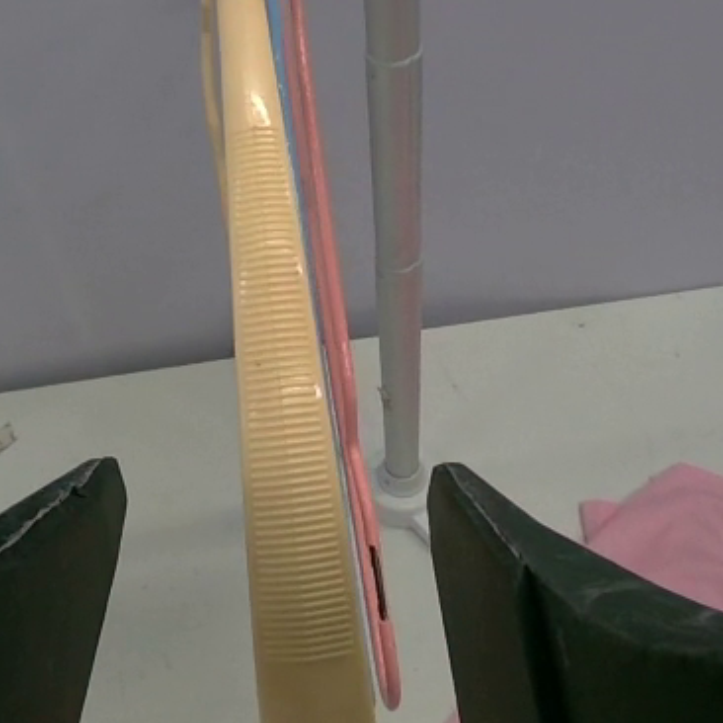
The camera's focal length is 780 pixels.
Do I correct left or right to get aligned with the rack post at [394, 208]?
right
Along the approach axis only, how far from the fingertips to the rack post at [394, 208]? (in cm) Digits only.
19.4
